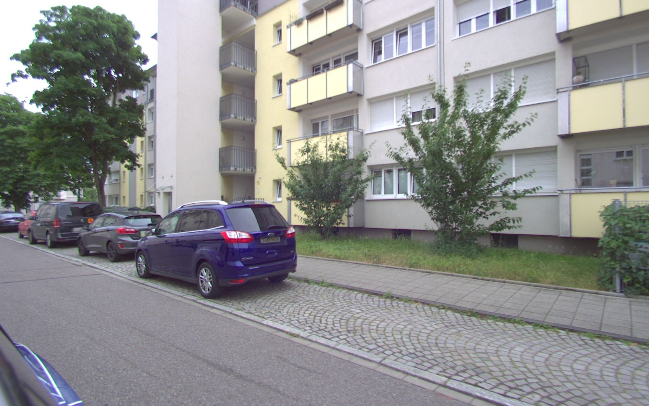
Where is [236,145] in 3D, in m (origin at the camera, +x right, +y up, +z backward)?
(-5.40, 3.44, -21.40)

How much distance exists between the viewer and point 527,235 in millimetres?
10834

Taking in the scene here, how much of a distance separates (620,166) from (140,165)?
38524 mm

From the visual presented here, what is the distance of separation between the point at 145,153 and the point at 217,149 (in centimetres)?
2073

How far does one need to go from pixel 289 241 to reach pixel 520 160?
864 centimetres

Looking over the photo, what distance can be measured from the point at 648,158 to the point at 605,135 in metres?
1.43

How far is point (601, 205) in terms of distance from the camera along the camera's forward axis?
29.7ft

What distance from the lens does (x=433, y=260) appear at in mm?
8720

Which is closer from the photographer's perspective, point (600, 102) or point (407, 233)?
point (600, 102)

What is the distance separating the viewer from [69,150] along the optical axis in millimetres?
25248

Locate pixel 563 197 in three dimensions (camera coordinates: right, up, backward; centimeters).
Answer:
(655, 14, -955)

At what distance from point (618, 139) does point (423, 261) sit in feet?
22.1

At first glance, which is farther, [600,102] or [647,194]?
[600,102]

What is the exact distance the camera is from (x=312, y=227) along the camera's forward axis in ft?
40.8

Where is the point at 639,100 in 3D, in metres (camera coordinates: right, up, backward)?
(7.73, 2.44, -8.57)

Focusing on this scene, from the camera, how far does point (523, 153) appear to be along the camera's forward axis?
1117 centimetres

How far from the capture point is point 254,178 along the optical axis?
775 inches

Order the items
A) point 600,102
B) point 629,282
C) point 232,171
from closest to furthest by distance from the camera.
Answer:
point 629,282 → point 600,102 → point 232,171

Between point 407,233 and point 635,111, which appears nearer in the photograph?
point 635,111

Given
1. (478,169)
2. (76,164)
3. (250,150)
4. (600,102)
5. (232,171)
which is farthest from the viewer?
(76,164)

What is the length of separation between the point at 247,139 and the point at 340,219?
12.6 m

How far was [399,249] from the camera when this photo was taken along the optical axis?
10286 mm

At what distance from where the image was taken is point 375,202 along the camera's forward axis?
14.4 meters
